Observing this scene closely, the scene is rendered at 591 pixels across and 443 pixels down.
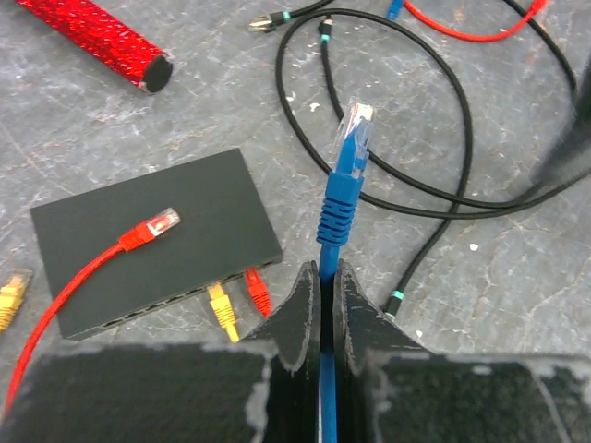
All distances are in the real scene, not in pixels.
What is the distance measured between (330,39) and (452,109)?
0.492ft

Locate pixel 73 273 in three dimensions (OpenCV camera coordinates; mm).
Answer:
(-154, 36, 294)

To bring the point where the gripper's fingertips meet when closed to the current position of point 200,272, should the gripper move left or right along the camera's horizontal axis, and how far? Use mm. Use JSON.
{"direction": "left", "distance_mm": 82}

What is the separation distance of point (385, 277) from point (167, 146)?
0.728 ft

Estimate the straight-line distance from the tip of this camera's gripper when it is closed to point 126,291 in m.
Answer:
0.197

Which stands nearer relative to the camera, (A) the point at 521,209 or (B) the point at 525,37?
(A) the point at 521,209

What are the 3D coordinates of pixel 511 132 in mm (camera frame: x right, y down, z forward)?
(230, -96, 406)

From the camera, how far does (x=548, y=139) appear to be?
1.336 feet

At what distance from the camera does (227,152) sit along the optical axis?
33.9 cm

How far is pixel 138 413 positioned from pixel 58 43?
1.473 ft

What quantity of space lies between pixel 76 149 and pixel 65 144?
0.41 inches

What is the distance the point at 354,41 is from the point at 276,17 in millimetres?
85

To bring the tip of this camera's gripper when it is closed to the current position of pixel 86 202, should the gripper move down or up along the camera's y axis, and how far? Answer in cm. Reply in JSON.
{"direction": "up", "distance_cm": 3.3}

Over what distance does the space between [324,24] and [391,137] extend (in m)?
0.142

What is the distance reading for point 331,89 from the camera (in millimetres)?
395

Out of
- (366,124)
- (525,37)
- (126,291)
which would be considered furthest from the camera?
(525,37)

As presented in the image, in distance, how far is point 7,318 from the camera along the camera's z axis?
0.294 metres

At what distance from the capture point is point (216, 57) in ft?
1.318

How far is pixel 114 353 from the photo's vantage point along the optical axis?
0.118 feet

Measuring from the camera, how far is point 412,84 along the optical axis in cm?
41.5

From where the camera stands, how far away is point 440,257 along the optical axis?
348 mm

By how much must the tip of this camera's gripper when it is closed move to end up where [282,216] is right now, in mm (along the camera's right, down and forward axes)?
(-24, -23, 200)

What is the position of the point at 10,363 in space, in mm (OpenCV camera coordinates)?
(-195, 98, 294)

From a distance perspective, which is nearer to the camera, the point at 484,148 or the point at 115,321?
the point at 115,321

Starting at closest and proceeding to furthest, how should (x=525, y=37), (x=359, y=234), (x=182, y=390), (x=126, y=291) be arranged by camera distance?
(x=182, y=390) < (x=126, y=291) < (x=359, y=234) < (x=525, y=37)

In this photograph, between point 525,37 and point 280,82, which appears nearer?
point 280,82

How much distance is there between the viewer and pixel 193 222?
1.033 feet
